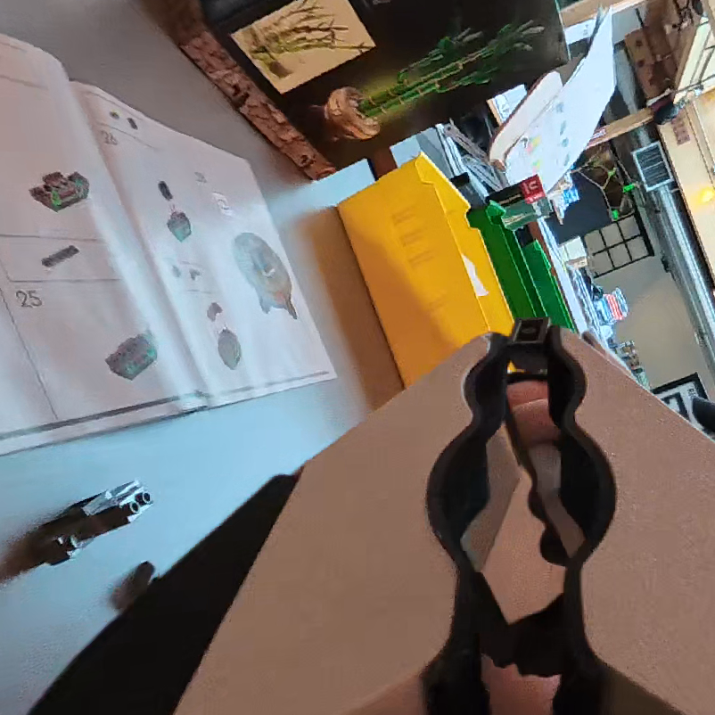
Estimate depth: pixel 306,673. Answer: 2.8 inches
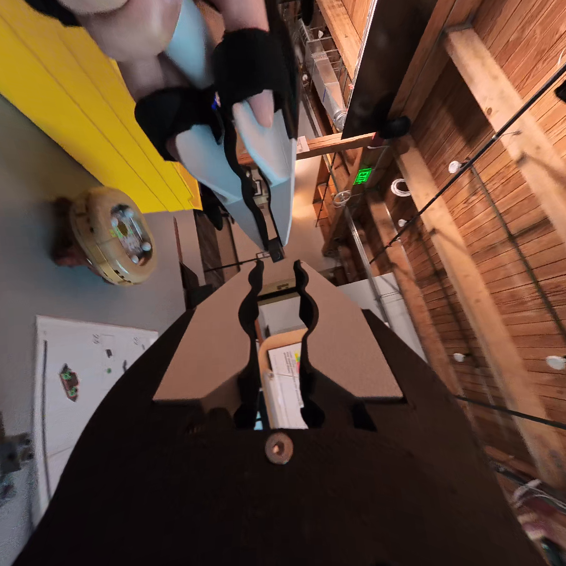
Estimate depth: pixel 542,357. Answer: 97.7 inches
